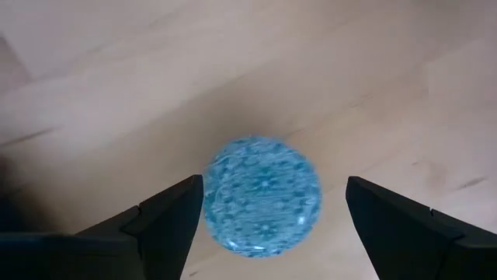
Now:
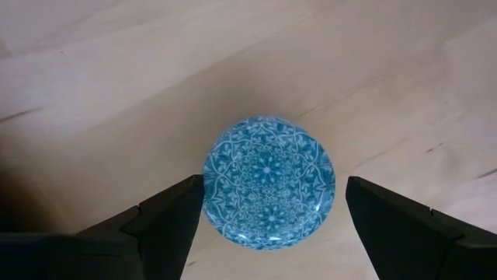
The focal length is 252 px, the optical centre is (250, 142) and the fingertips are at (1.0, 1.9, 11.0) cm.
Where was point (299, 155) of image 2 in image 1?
[293, 172]
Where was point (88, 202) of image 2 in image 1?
[95, 216]
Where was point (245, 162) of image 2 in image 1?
[245, 176]
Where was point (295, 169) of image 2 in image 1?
[289, 184]
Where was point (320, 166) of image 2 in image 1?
[310, 182]
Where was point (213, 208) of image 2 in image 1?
[213, 217]
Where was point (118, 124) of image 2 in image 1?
[125, 143]
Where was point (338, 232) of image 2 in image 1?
[325, 241]
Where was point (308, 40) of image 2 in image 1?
[300, 67]
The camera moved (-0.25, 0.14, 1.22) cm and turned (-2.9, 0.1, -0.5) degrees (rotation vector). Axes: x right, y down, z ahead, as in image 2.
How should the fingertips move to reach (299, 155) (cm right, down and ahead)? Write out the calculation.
In image 1: (293, 172)
Lens distortion: small
With the camera's turn undone = (293, 172) rotated by (2.9, -0.1, 0.5) degrees = (292, 159)
Parallax in x = 292 - 299 = -7 px, too small to triangulate
Depth: about 11.2 cm
Right of the camera = (x - centre x) * depth / focal length = (299 - 250) * 11.2 / 252 = 2.2 cm
Down from the camera = (y - centre y) * depth / focal length = (155 - 142) * 11.2 / 252 = 0.6 cm
Offset = (right, down, depth) - fingertips = (2.2, 0.6, 11.2) - (1.0, 1.9, 11.0) = (1.2, -1.3, 0.2) cm
Is that point where the fingertips would close? maybe
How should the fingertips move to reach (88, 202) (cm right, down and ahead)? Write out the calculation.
In image 1: (95, 216)
Lens distortion: small
With the camera's turn undone = (95, 216) rotated by (2.9, -0.1, 0.5) degrees = (96, 201)
Parallax in x = 96 - 88 = 8 px, too small to triangulate
Depth: about 14.1 cm
Right of the camera = (x - centre x) * depth / focal length = (88 - 250) * 14.1 / 252 = -9.1 cm
Down from the camera = (y - centre y) * depth / focal length = (202 - 142) * 14.1 / 252 = 3.4 cm
Offset = (right, down, depth) - fingertips = (-9.1, 3.4, 14.1) - (1.0, 1.9, 11.0) = (-10.1, 1.5, 3.1) cm
Is that point where the fingertips would close? no
